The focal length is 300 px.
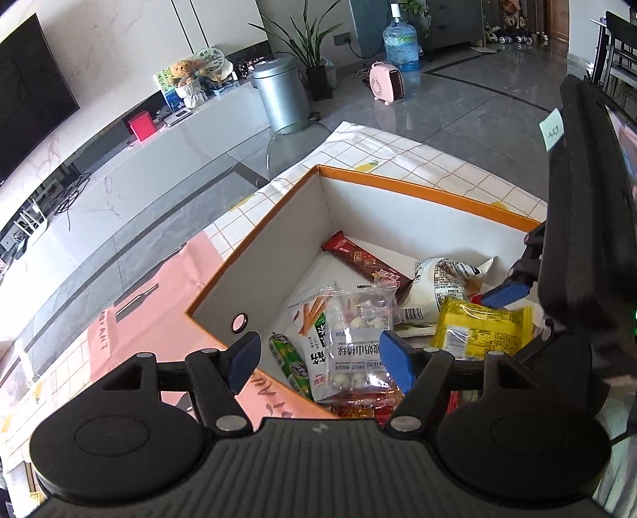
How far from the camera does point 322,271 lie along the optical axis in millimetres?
374

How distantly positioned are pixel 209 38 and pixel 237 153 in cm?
77.2

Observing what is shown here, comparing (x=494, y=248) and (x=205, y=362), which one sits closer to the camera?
(x=205, y=362)

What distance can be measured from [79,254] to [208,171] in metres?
0.888

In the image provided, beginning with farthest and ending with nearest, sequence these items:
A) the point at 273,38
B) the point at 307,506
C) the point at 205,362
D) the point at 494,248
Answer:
the point at 273,38
the point at 494,248
the point at 205,362
the point at 307,506

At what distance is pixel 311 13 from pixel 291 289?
2.108m

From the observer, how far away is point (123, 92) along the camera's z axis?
1161 millimetres

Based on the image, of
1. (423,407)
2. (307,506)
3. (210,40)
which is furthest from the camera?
(210,40)

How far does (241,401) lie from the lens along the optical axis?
0.291 metres

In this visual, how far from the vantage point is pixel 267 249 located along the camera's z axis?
298 mm

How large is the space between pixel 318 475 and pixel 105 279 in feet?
4.943

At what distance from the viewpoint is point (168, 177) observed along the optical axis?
1.422m

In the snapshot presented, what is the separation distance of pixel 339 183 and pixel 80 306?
1.446 m

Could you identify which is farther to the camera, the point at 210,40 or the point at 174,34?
the point at 210,40

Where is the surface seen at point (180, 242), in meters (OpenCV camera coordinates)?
(-0.589, -0.101, 1.163)

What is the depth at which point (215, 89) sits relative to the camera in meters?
1.420

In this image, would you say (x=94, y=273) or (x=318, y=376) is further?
(x=94, y=273)

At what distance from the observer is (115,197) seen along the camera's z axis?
4.164ft

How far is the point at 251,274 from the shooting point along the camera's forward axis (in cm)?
29.0

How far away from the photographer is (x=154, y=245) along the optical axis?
1.201 metres

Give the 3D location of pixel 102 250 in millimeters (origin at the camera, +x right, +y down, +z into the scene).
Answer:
(-1182, -85, 1308)

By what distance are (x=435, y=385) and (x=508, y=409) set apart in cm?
2.4

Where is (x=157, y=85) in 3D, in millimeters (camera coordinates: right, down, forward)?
(-920, -1022, 1269)
